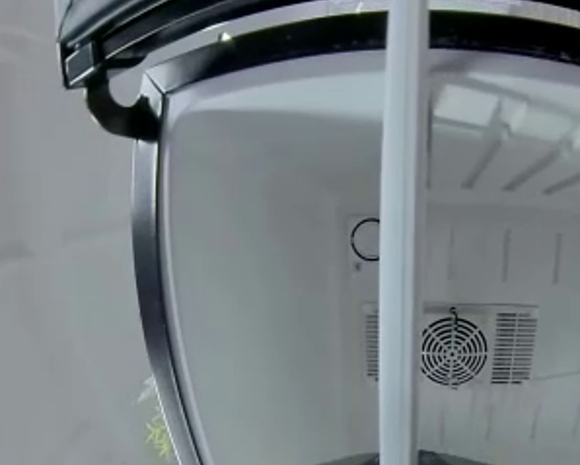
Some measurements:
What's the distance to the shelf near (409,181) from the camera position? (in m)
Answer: 0.075
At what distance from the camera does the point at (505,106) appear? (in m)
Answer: 0.111
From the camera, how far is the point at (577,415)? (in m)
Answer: 0.181
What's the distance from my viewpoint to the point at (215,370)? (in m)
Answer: 0.169
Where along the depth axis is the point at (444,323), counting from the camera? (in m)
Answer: 0.268
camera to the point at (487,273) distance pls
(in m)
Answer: 0.252
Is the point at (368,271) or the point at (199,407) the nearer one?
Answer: point at (199,407)
